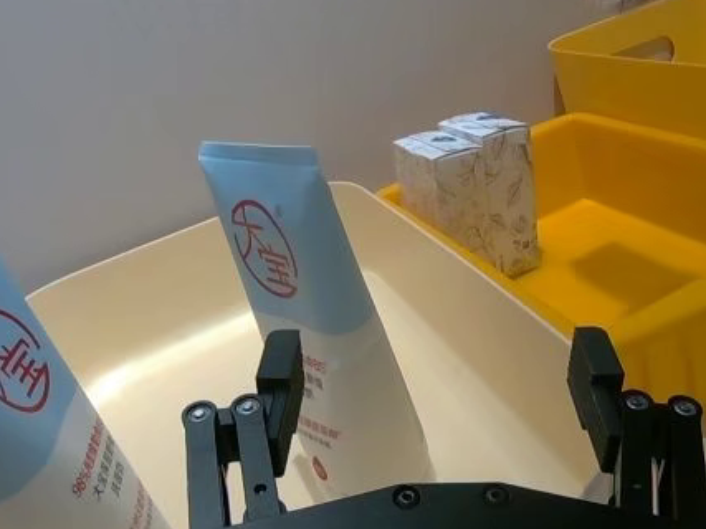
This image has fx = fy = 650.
Depth to the surface at (610, 329), please. -> ~239 mm
Is the surface at (678, 318) nearer the camera than the surface at (518, 278) is? -> yes
Which one is deeper in the image, the surface at (571, 509) or the surface at (647, 179)? -> the surface at (647, 179)
How far away from the viewer does the surface at (443, 50) sit? -> ~482 mm
Estimate the distance between the camera and the surface at (225, 313). -> ~483 mm
Distance between the surface at (647, 179) and the surface at (610, 329) please -> ~219 mm
